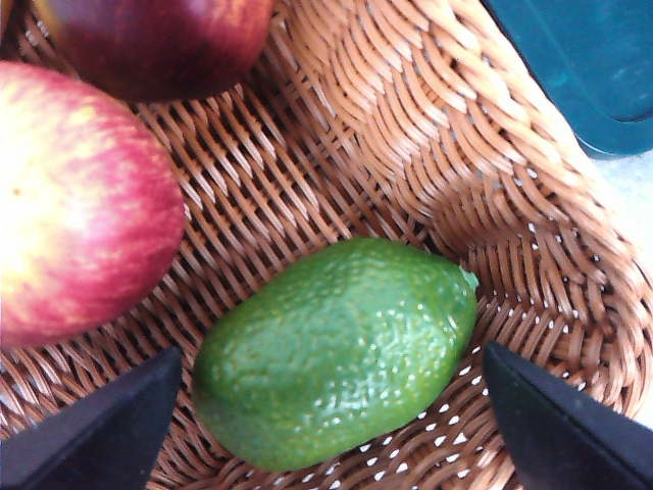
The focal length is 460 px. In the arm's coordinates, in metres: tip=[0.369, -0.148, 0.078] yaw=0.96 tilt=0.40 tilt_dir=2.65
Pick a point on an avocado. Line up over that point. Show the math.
Avocado: pixel (337, 348)
Where the gripper would land: (337, 356)
Gap right in the image ≈ 0.000 m
Gap up in the image ≈ 0.004 m
Image right, in the arm's axes = (cos(yaw), sin(yaw)) = (cos(0.96), sin(0.96)) = (0.574, 0.819)
Image up, in the arm's axes = (-sin(yaw), cos(yaw)) = (-0.819, 0.574)
Move = gap right * image right + gap up * image up = 0.000 * (0.574, 0.819) + 0.004 * (-0.819, 0.574) = (-0.003, 0.002) m
Goal = tip + move = (0.369, -0.148) + (-0.003, 0.002) = (0.366, -0.146) m
Distance to move = sqrt((-0.003)^2 + 0.002^2) = 0.004 m
Lined up to begin with (within 0.02 m)? 0.004 < 0.02, so yes
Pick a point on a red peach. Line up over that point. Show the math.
Red peach: pixel (83, 204)
Where the gripper would land: (337, 356)
Gap right in the image ≈ -0.058 m
Gap up in the image ≈ 0.039 m
Image right, in the arm's axes = (cos(yaw), sin(yaw)) = (cos(0.96), sin(0.96)) = (0.574, 0.819)
Image up, in the arm's axes = (-sin(yaw), cos(yaw)) = (-0.819, 0.574)
Move = gap right * image right + gap up * image up = -0.058 * (0.574, 0.819) + 0.039 * (-0.819, 0.574) = (-0.065, -0.025) m
Goal = tip + move = (0.369, -0.148) + (-0.065, -0.025) = (0.304, -0.173) m
Distance to move = sqrt((-0.065)^2 + (-0.025)^2) = 0.070 m
Lined up to begin with (within 0.02 m)? 0.070 >= 0.02, so no
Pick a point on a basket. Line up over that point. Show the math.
Basket: pixel (408, 134)
Where the gripper would land: (337, 356)
Gap right in the image ≈ 0.021 m
Gap up in the image ≈ 0.064 m
Image right, in the arm's axes = (cos(yaw), sin(yaw)) = (cos(0.96), sin(0.96)) = (0.574, 0.819)
Image up, in the arm's axes = (-sin(yaw), cos(yaw)) = (-0.819, 0.574)
Move = gap right * image right + gap up * image up = 0.021 * (0.574, 0.819) + 0.064 * (-0.819, 0.574) = (-0.040, 0.054) m
Goal = tip + move = (0.369, -0.148) + (-0.040, 0.054) = (0.329, -0.094) m
Distance to move = sqrt((-0.040)^2 + 0.054^2) = 0.067 m
Lined up to begin with (within 0.02 m)? 0.067 >= 0.02, so no
